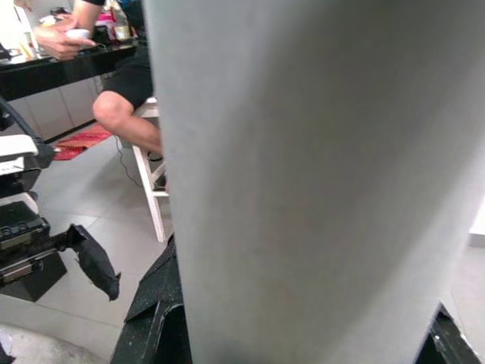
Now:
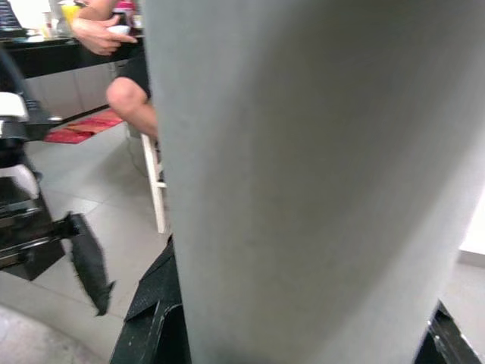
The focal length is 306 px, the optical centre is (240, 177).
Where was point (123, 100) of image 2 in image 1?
[109, 113]
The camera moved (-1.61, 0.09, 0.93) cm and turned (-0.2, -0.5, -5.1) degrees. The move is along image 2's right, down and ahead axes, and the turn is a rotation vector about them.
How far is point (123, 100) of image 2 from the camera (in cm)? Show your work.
Same point in image 1: (109, 113)
Lens distortion: small
With the camera's turn undone = (109, 113) rotated by (0.2, 0.5, 5.1) degrees = (118, 101)
Disparity in x = 118 − 123 = -5 px, too small to triangulate
Depth by eye ≈ 101.8 cm
